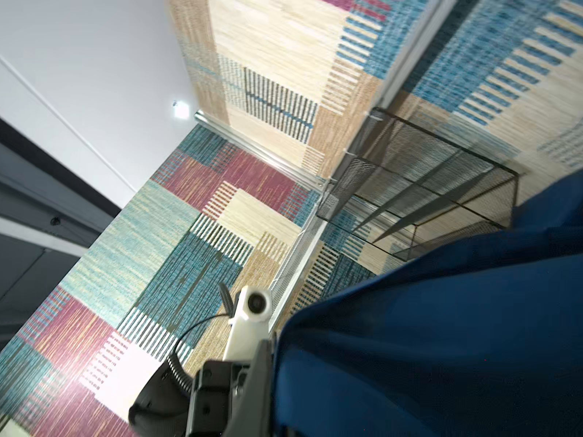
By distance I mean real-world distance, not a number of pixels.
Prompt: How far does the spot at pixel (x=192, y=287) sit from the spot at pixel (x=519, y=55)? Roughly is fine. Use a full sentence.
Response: The distance from the spot at pixel (x=519, y=55) to the spot at pixel (x=192, y=287) is 846mm.

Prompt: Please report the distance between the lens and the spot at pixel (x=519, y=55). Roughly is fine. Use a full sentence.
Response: The image puts the spot at pixel (x=519, y=55) at a depth of 387mm.

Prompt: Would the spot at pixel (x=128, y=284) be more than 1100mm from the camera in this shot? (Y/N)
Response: N.

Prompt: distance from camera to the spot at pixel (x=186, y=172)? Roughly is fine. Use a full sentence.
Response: Measured from the camera, the spot at pixel (x=186, y=172) is 851mm away.

